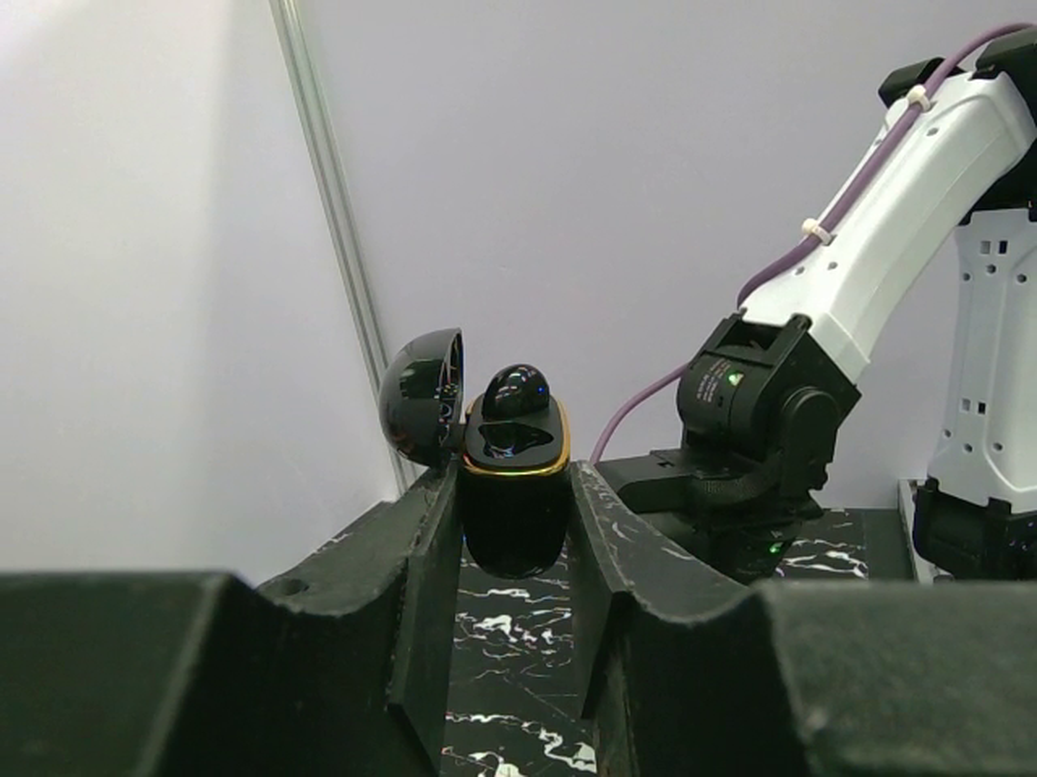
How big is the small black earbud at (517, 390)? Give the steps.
True size ≈ 1.5 cm
Endpoints: (483, 400), (546, 382)
Size in pixels = sqrt((546 - 483)^2 + (400 - 382)^2) = 66 px
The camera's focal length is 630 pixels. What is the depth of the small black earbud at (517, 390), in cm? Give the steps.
Distance = focal length * true size / size in pixels = 630 * 1.5 / 66 = 14.3 cm
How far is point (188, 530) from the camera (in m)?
0.739
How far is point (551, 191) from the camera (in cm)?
82.7
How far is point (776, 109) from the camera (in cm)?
69.6
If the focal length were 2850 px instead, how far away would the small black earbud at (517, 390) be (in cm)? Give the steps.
Distance = focal length * true size / size in pixels = 2850 * 1.5 / 66 = 64.8 cm
